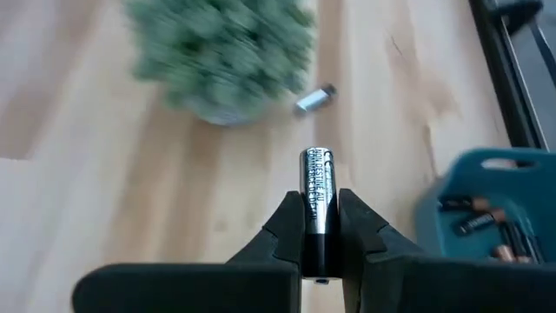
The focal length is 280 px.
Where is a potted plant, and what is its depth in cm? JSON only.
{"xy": [224, 48], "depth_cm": 18.9}
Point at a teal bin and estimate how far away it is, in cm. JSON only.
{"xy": [518, 188], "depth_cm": 25.8}
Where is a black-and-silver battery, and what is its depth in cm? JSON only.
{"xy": [317, 188], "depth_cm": 10.0}
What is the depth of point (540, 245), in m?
0.262
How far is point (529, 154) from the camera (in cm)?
21.8
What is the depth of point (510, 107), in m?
0.325
